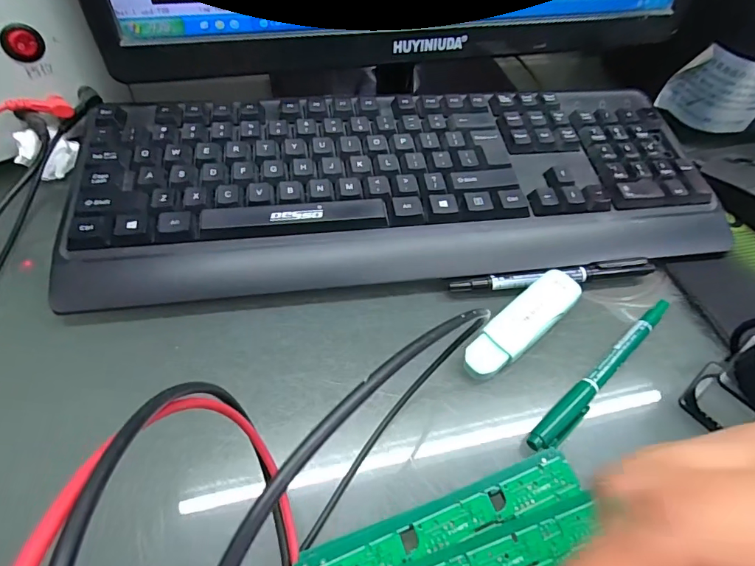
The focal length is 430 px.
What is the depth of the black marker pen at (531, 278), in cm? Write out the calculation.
Edge pixels: (450, 290), (654, 264)
Real span across the line of sight ≈ 13.5 cm
Span in the image = √((654 − 450)² + (290 − 264)²) = 206 px
Depth = focal length × real span ÷ span in the image = 430 × 13.5 ÷ 206 = 28.2 cm
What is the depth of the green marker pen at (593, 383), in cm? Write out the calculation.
Edge pixels: (667, 301), (533, 450)
Real span across the line of sight ≈ 11.6 cm
Span in the image = √((667 − 533)² + (450 − 301)²) = 200 px
Depth = focal length × real span ÷ span in the image = 430 × 11.6 ÷ 200 = 24.9 cm
